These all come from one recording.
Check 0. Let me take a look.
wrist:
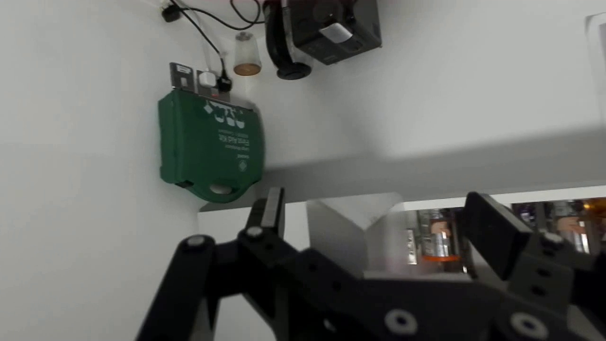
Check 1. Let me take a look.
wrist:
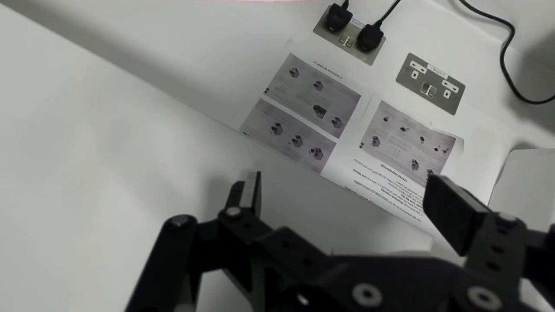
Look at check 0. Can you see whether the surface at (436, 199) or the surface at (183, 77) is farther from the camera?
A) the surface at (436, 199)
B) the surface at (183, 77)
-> B
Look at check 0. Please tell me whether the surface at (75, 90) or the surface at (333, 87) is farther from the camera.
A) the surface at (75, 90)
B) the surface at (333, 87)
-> B
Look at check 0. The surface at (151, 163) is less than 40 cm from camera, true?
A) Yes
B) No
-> B
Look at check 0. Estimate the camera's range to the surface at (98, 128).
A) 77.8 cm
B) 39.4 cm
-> A
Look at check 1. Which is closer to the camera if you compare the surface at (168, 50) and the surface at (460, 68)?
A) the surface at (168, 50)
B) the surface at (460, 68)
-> A
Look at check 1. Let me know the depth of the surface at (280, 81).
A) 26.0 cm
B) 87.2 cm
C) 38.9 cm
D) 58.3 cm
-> D
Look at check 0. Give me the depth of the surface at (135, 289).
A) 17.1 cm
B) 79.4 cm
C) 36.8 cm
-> B
